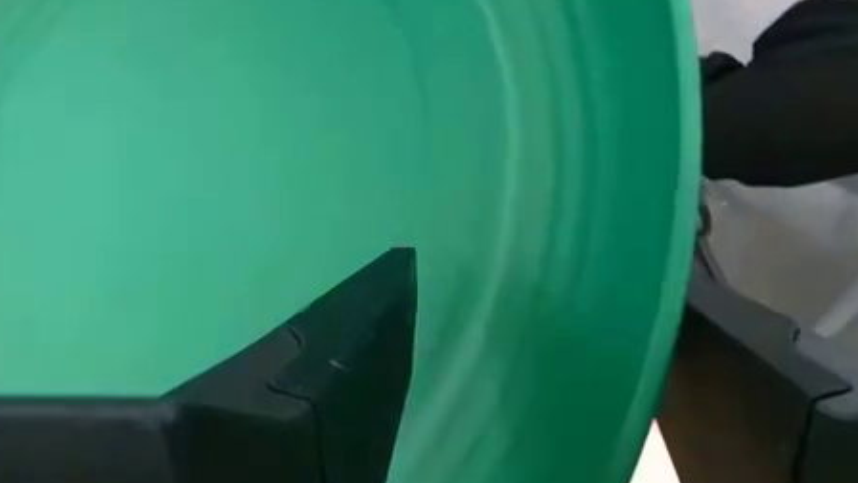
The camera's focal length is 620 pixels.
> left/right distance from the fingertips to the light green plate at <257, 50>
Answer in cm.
Should be 6.3 centimeters left.
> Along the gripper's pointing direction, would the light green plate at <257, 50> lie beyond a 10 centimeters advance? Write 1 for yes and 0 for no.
0
